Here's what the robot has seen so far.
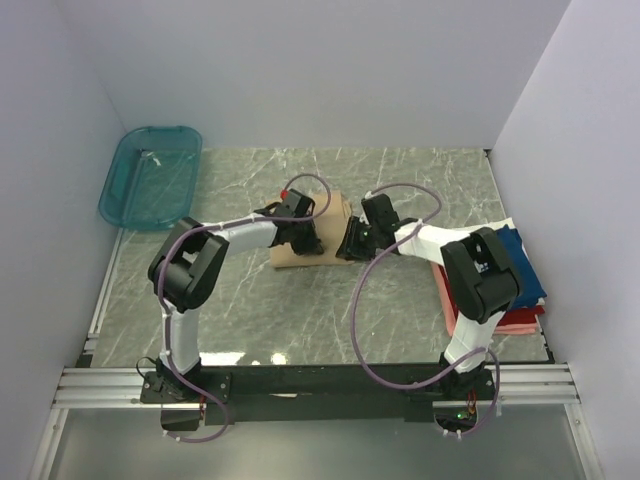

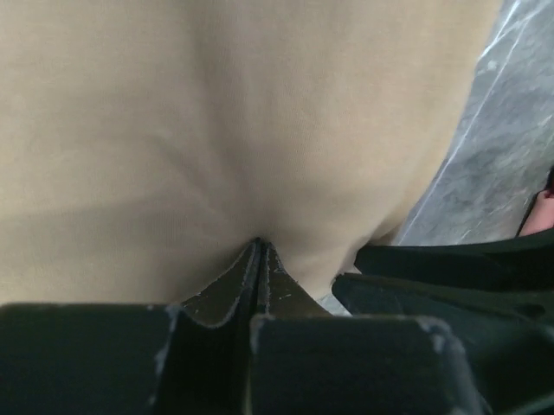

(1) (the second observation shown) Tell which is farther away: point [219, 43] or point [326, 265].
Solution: point [326, 265]
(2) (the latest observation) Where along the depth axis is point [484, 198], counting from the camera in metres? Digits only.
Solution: 0.263
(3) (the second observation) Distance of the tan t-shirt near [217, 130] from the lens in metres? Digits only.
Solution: 0.120
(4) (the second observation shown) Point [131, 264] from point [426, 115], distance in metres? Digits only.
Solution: 0.147
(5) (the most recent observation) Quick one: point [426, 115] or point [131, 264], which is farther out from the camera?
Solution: point [426, 115]
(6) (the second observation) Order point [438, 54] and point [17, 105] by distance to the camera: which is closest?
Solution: point [17, 105]
